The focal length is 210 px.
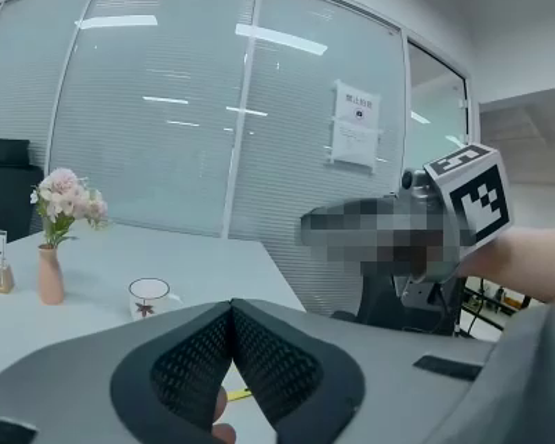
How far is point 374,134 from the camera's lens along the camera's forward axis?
125.8 cm

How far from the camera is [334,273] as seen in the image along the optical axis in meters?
1.389

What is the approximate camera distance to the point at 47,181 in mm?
242

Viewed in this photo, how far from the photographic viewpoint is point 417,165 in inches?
59.54

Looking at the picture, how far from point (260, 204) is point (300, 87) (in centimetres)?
71.6

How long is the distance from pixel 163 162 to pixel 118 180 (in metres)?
0.280

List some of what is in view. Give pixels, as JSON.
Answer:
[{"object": "knife", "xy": [235, 396]}]

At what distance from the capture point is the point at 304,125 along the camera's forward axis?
1123 millimetres

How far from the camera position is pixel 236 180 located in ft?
3.545

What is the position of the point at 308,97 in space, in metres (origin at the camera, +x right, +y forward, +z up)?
(0.204, 1.096, 0.713)

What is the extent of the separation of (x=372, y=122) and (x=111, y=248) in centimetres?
157.3

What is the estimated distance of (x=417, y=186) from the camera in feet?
0.652

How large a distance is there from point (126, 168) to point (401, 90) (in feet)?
6.166

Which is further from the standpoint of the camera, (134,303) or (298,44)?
(298,44)

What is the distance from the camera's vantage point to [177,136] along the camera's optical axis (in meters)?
0.935

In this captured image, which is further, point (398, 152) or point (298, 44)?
point (398, 152)

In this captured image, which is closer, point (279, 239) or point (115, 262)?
point (115, 262)

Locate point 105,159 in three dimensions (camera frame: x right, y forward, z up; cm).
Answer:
(-91.2, 84.4, 31.8)
